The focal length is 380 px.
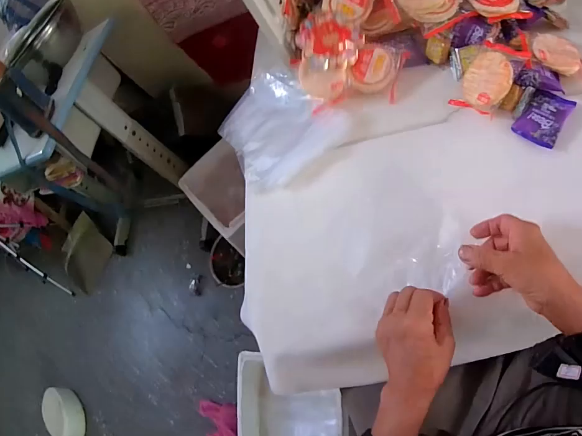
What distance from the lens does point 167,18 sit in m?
0.919

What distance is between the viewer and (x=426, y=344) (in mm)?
329

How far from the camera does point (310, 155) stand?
541 millimetres

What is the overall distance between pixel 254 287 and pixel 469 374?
1.064 ft

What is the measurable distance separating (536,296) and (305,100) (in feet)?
1.453

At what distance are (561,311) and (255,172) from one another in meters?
0.457

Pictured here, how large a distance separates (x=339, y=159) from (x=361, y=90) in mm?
115

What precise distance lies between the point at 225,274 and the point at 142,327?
1.345ft

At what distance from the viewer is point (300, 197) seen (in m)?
0.529

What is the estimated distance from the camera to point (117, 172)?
1.504 metres

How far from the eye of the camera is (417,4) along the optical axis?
46.7 centimetres

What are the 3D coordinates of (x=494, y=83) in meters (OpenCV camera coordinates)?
(0.249, -0.171, 0.411)

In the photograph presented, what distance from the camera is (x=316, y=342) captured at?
1.507 ft

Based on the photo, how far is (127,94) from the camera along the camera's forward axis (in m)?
0.906

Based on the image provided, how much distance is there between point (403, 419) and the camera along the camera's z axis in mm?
327

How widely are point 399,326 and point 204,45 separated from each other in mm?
977

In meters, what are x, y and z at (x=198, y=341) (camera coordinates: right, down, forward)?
(-0.289, 0.360, 1.075)

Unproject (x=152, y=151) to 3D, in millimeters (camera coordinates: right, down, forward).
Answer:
(-376, -162, 963)
